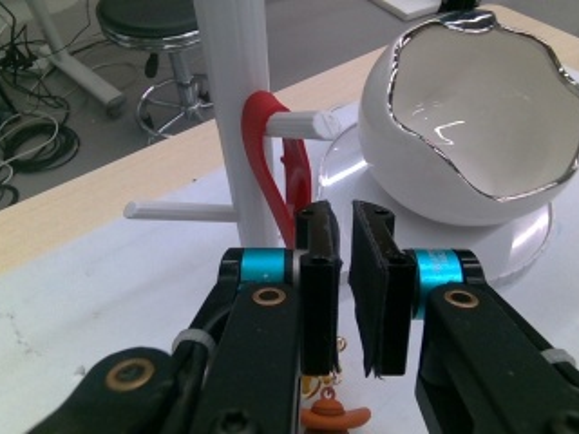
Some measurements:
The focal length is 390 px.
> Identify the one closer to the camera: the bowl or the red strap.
Going with the red strap.
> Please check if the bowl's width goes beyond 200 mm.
No
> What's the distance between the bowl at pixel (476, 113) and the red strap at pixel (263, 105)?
Roughly 208 mm.
